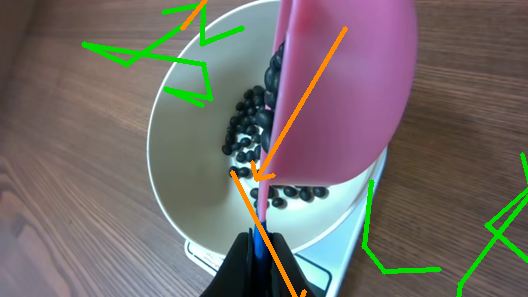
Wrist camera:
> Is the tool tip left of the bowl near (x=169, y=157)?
No.
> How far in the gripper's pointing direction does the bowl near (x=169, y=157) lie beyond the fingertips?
11.7 centimeters.
